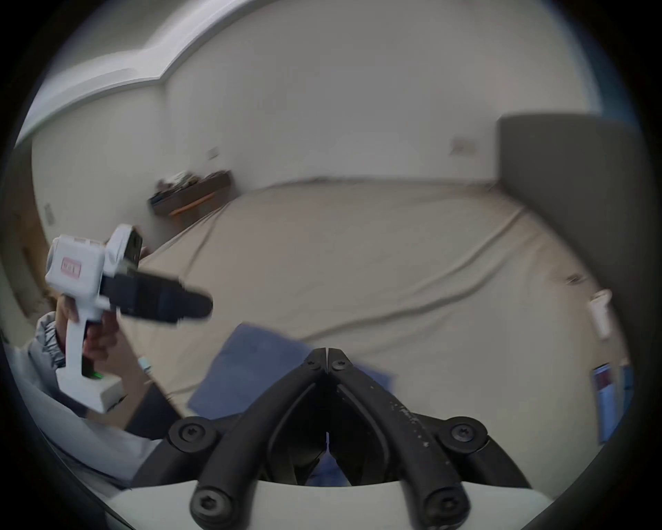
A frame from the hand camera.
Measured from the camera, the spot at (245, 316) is 382 millimeters away.
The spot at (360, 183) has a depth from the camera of 1165 millimeters.
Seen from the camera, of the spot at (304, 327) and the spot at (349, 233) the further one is the spot at (349, 233).
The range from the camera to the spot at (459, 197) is 776 millimeters.
